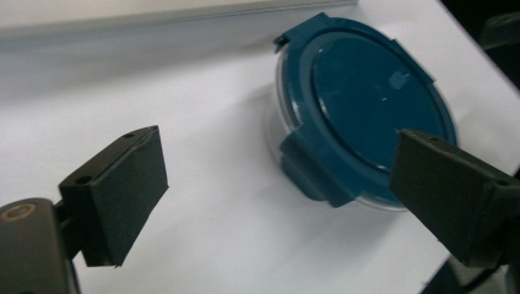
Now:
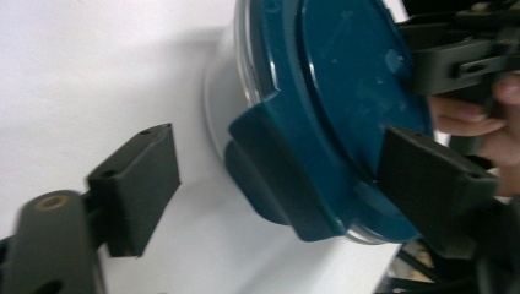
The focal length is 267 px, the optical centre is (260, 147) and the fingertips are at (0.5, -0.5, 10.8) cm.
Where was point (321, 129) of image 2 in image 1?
[335, 139]
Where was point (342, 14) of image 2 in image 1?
[347, 59]
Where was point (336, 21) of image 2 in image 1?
[341, 67]
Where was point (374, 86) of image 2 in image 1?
[380, 103]
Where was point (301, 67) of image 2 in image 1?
[316, 106]
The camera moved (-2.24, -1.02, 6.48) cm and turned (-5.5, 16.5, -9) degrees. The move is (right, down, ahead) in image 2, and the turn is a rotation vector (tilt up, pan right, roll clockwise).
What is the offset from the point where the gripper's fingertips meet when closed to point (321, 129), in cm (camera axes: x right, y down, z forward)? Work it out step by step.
In image 1: (335, 139)
Lens distortion: small
Corrected for the turn = (335, 139) rotated by (5.5, -16.5, 9) degrees = (259, 119)
Disparity in x = 259 - 321 = -62 px
Pixels from centre = 259 - 260 = -1 px
Depth = (focal length · move right - pixels from centre · move ahead) / disparity = (267 · (-2.24) - (-1) · 6.48) / (-62) = (-598.08 - (-6.48)) / (-62) = -591.6 / (-62) = 9.5 cm
Right of the camera = (x - centre x) · depth / focal length = (321 - 260) · 9.5 / 267 = 2.2 cm
Down from the camera = (y - centre y) · depth / focal length = (129 - 147) · 9.5 / 267 = -0.6 cm
Offset = (right, down, depth) - fingertips = (2.2, -0.6, 9.5) - (0.5, -0.5, 10.8) = (1.7, -0.1, -1.3) cm
If I closed now, would that point be between the fingertips? yes
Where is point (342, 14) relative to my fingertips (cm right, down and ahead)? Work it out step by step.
In image 1: (347, 59)
Lens distortion: small
Corrected for the turn = (347, 59) rotated by (5.5, -16.5, 9) degrees = (283, 44)
Disparity in x = 283 - 342 = -59 px
Pixels from centre = 283 - 260 = 23 px
Depth = (focal length · move right - pixels from centre · move ahead) / disparity = (267 · (-2.24) - 23 · 6.48) / (-59) = (-598.08 - 149.04) / (-59) = -747.12 / (-59) = 12.7 cm
Right of the camera = (x - centre x) · depth / focal length = (342 - 260) · 12.7 / 267 = 3.9 cm
Down from the camera = (y - centre y) · depth / focal length = (14 - 147) · 12.7 / 267 = -6.3 cm
Offset = (right, down, depth) - fingertips = (3.9, -6.3, 12.7) - (0.5, -0.5, 10.8) = (3.4, -5.8, 1.9) cm
If I closed now, would that point be between the fingertips? no
